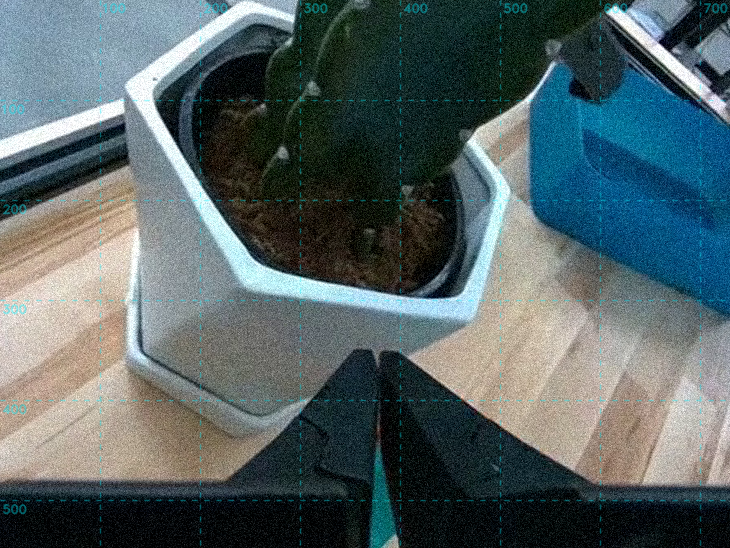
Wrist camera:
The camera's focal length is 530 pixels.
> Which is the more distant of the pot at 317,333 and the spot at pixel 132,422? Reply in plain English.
The spot at pixel 132,422 is the more distant one.
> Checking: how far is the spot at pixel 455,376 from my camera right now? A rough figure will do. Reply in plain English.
About 13 in from the camera.
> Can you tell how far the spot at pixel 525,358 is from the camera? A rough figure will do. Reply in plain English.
About 14 in from the camera.
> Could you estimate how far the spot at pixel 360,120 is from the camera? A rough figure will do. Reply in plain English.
It's 6 in away.
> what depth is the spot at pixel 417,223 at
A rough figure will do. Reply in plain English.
It's about 8 in away.
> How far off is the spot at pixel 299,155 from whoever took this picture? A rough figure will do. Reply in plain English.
About 6 in from the camera.
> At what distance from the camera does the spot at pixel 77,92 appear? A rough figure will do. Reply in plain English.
It's 55 in away.
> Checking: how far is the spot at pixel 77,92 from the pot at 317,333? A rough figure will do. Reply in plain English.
It's about 60 in.
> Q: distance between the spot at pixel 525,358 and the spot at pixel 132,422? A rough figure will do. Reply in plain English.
Close to 10 in.
